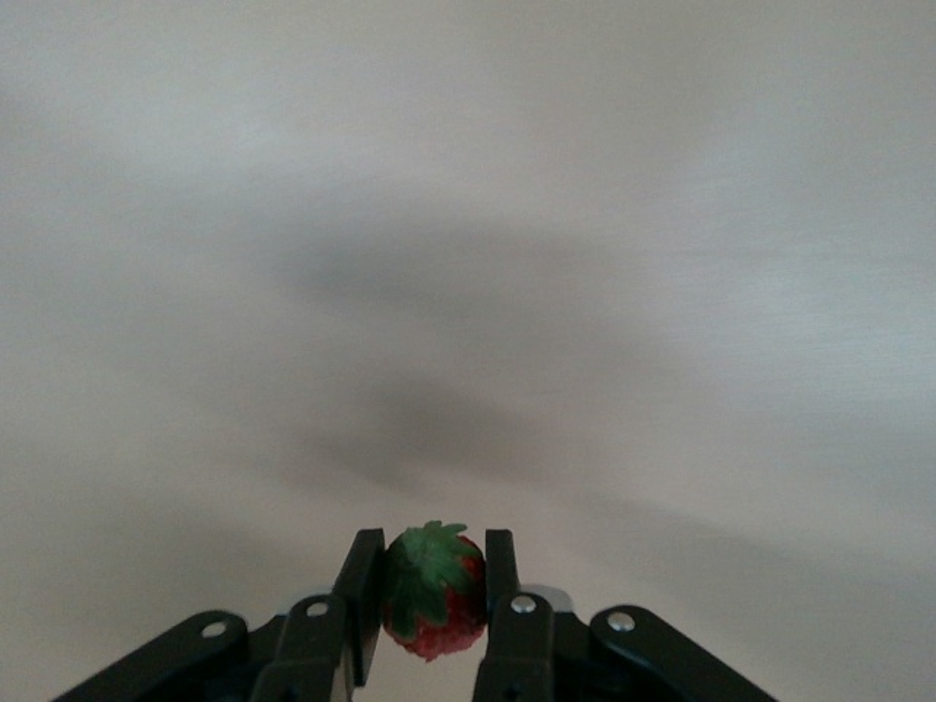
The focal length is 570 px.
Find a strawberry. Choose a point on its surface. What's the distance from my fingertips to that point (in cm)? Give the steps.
Where the fingertips would meet: pixel (434, 559), depth ≈ 16.4 cm
Strawberry: pixel (433, 598), depth ≈ 13.3 cm
Forward = object depth - fingertip depth = 13.3 - 16.4 = -3.1 cm
Right of the fingertips ≈ 0.2 cm
Down from the fingertips ≈ -0.2 cm
Straight-line distance = √(forward² + right² + down²) = √((-3.1)² + 0.2² + (-0.2)²) = 3.1 cm
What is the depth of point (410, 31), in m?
0.231
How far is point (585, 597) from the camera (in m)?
0.244
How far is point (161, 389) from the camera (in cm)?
28.0
